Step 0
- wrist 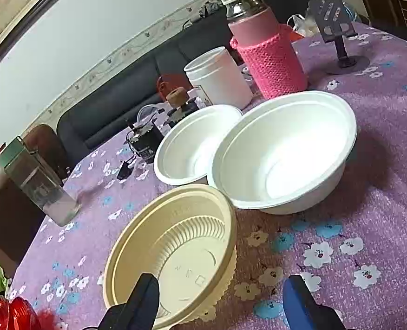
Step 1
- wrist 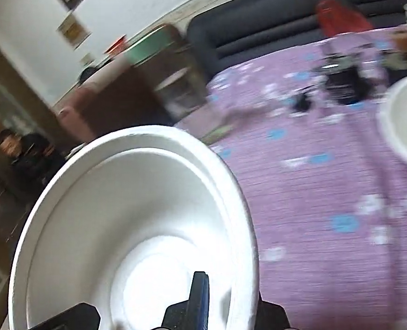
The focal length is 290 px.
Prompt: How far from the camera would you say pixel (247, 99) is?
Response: About 52.9 centimetres

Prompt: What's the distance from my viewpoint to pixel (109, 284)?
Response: About 15.8 centimetres

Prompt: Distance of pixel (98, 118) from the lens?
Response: About 135.0 centimetres

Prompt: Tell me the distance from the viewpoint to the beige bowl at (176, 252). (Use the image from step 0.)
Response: About 28.2 centimetres

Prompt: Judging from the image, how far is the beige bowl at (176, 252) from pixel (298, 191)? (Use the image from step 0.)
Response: About 14.5 centimetres

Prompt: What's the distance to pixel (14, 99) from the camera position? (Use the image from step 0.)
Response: About 178.7 centimetres

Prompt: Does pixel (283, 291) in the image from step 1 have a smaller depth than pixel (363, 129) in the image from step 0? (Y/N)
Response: Y

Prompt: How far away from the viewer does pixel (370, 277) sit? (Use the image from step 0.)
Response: About 16.6 centimetres

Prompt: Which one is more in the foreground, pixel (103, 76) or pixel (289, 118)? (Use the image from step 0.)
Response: Pixel (289, 118)

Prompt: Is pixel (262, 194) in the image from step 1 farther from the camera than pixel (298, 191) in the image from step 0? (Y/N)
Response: Y

